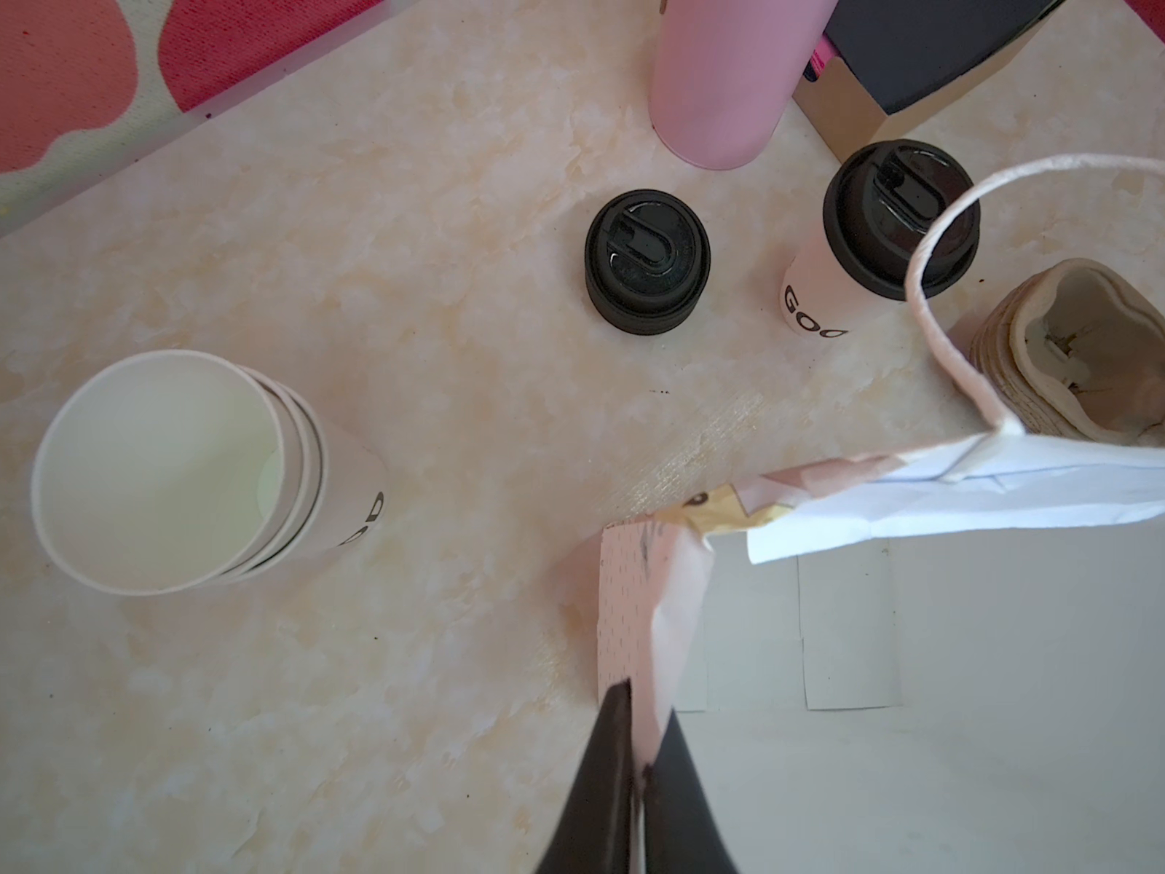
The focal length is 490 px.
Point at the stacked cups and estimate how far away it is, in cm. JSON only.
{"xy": [160, 468], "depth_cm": 22.3}
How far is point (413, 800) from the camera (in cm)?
30.1
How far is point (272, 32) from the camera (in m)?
0.381
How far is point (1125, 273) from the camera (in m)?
0.420
